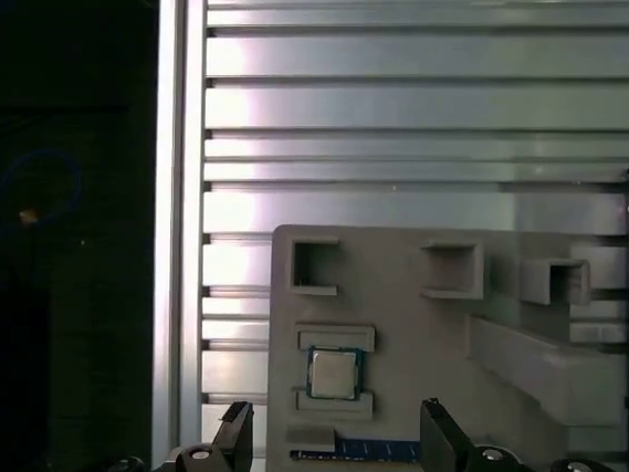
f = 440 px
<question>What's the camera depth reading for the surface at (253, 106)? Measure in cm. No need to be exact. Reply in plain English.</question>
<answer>From the lens, the surface at (253, 106) is about 34 centimetres away.</answer>
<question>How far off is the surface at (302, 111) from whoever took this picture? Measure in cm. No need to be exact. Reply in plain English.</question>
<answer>The z-distance from the camera to the surface at (302, 111) is 33 centimetres.</answer>
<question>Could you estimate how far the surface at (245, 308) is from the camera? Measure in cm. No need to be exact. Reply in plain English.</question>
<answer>Relative to the camera, the surface at (245, 308) sits at a depth of 33 centimetres.</answer>
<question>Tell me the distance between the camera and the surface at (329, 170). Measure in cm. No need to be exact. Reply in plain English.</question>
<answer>The z-distance from the camera to the surface at (329, 170) is 33 centimetres.</answer>
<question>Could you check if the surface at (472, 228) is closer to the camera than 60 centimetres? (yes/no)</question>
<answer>Yes.</answer>
